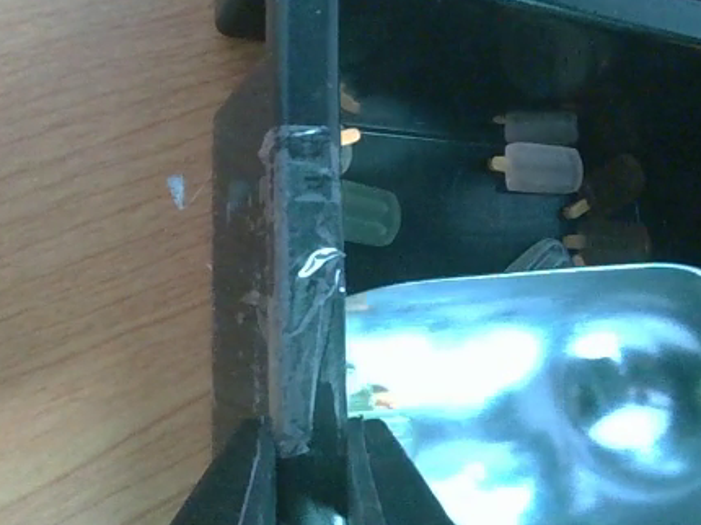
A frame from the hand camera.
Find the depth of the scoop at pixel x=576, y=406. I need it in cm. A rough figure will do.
Its depth is about 14 centimetres.

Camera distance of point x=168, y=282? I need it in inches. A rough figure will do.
6 inches.

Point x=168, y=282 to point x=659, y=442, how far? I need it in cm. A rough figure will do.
Around 12 centimetres, point to point.

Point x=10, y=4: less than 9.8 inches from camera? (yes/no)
Yes.

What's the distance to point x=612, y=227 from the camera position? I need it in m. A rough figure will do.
Its depth is about 0.22 metres.

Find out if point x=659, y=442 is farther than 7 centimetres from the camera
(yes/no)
Yes.

